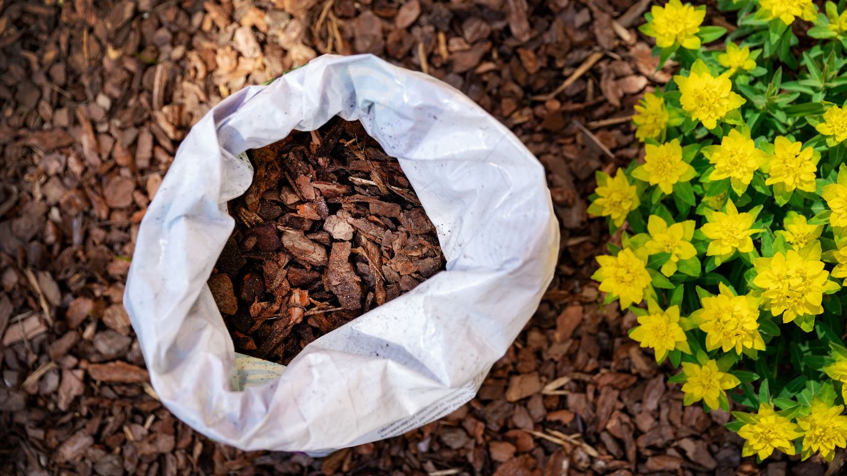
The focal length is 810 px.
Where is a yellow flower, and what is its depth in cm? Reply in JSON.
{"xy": [793, 282], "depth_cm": 66.6}
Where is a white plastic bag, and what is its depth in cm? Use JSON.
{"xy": [384, 339], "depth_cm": 70.1}
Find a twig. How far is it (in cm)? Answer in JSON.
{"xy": [564, 439], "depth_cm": 86.7}
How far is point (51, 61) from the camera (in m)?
0.94
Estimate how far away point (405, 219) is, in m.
0.78
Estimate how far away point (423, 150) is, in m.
0.72
